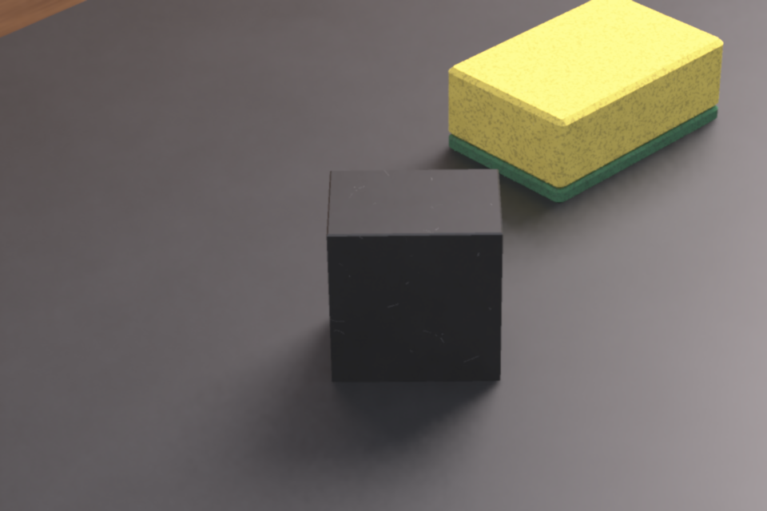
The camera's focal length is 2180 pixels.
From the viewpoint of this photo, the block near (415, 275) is 72.5cm away.
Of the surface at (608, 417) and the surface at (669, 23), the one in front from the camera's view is the surface at (608, 417).
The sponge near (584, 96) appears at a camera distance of 84.0cm.
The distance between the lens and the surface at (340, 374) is 74.8cm.
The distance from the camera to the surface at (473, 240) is 71.7cm.
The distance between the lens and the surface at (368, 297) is 73.0cm.
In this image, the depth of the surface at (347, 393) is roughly 74.5cm.
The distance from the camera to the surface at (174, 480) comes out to 70.8cm.
